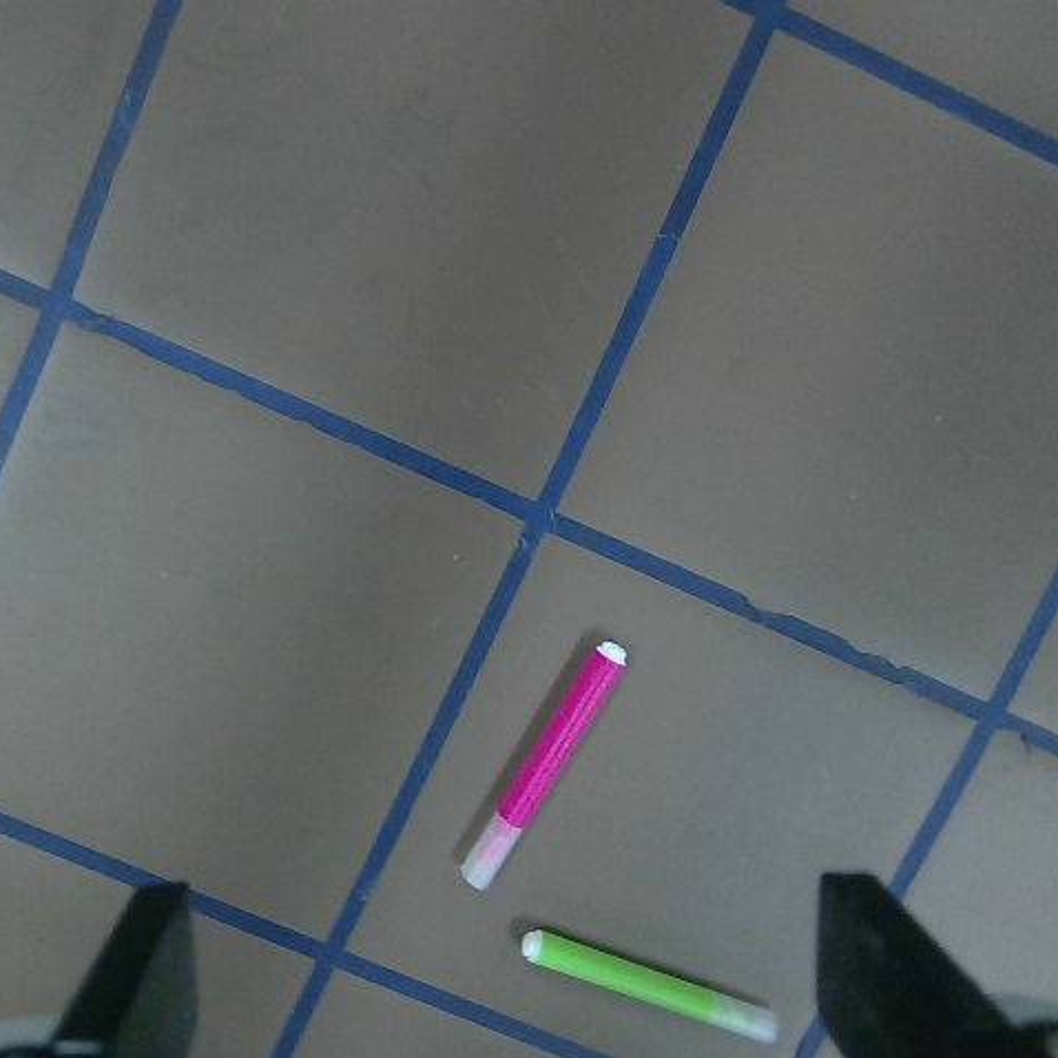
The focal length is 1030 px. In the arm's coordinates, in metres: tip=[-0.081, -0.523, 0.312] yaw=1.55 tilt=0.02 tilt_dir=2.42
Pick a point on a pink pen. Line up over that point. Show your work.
Pink pen: at (598, 680)
Where the gripper would land: (440, 592)
Error right in the image ~ 0.072 m
Error up in the image ~ -0.043 m
Image right, in the arm's axes = (cos(yaw), sin(yaw)) = (cos(1.55), sin(1.55)) = (0.021, 1.000)
Image up, in the arm's axes = (-sin(yaw), cos(yaw)) = (-1.000, 0.021)
Move = error right * image right + error up * image up = 0.072 * (0.021, 1.000) + (-0.043) * (-1.000, 0.021) = (0.045, 0.071) m
New position = tip + move = (-0.081, -0.523) + (0.045, 0.071) = (-0.036, -0.452) m
Length of the move = sqrt(0.045**2 + 0.071**2) = 0.084 m
Lined up before the move (within 0.02 m)? 0.084 >= 0.02, so no
